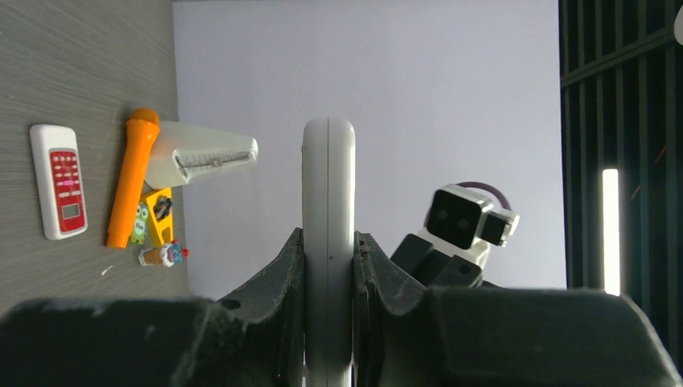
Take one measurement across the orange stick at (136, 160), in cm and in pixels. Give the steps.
Physical size: about 23.1 cm
Opposite edges: (121, 247), (146, 108)
Apparent size = sqrt((146 - 121)^2 + (247 - 108)^2) = 141 px
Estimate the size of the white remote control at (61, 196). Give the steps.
Physical size: about 13.1 cm
Opposite edges: (51, 125), (67, 236)
Apparent size = sqrt((67 - 51)^2 + (236 - 125)^2) = 112 px
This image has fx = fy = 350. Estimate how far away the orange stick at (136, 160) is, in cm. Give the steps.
Depth = focal length * physical size / apparent size = 350 * 23.1 / 141 = 57.3 cm
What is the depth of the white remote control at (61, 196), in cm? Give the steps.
Depth = focal length * physical size / apparent size = 350 * 13.1 / 112 = 40.9 cm
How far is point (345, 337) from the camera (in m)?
0.112
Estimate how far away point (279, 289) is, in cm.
8.4
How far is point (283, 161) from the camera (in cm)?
84.2
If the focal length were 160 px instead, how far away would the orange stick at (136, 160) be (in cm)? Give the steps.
Depth = focal length * physical size / apparent size = 160 * 23.1 / 141 = 26.2 cm
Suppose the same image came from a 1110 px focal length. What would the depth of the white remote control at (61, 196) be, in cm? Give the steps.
Depth = focal length * physical size / apparent size = 1110 * 13.1 / 112 = 129.8 cm
